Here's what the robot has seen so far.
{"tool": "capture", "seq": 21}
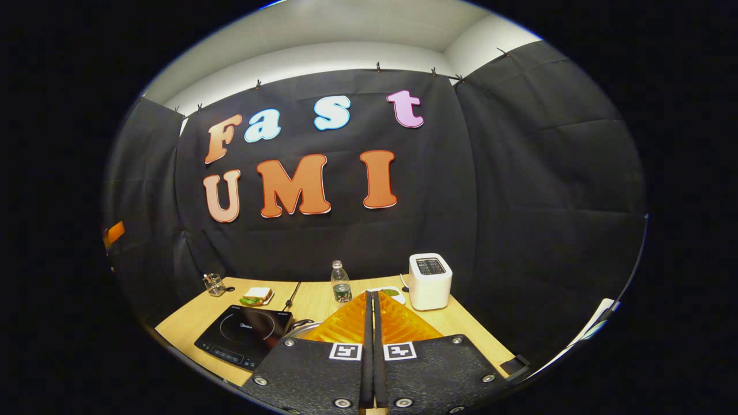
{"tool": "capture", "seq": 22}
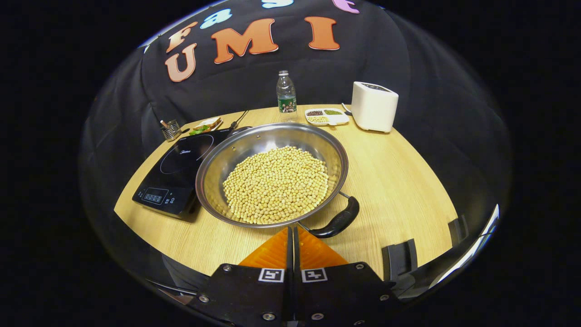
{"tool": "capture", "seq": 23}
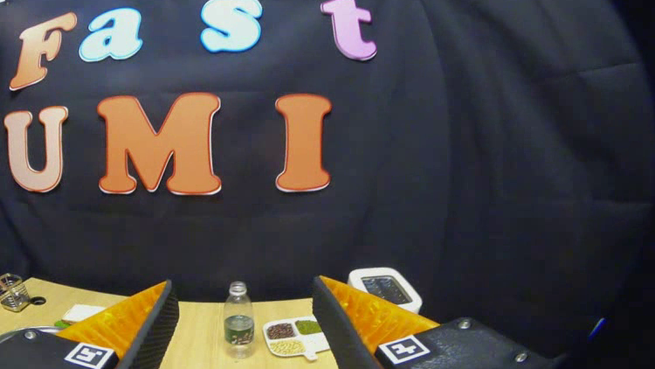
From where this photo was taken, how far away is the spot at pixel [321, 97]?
0.82 meters.
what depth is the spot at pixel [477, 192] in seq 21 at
0.90 meters.
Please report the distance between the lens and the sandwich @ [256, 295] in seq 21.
0.56 meters.
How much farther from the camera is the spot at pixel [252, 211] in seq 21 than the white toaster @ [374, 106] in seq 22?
0.46 meters.
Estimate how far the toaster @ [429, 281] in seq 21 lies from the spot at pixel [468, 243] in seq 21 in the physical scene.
0.57 meters.
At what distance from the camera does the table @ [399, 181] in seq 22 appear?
0.25 meters.
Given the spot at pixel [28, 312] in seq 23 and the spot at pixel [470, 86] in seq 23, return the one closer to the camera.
The spot at pixel [28, 312] in seq 23.
